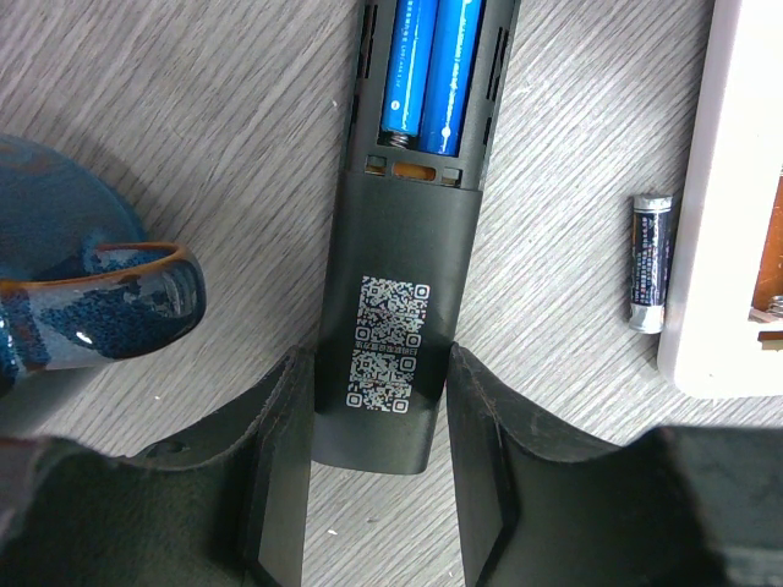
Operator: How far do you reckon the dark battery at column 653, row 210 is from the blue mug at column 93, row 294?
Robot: It comes to 0.138 m.
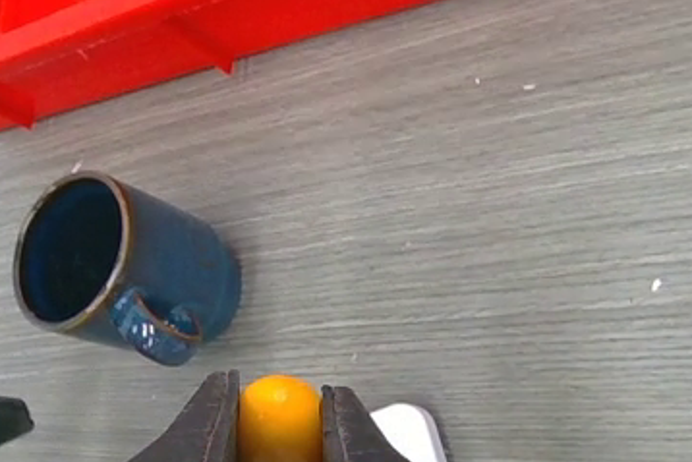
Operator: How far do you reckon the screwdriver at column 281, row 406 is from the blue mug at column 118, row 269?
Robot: It comes to 0.156 m.
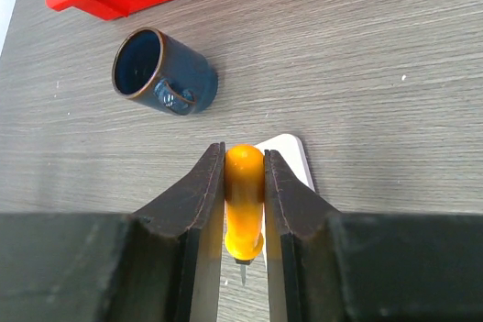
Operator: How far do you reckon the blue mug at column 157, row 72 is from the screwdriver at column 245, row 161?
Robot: It comes to 0.173 m.
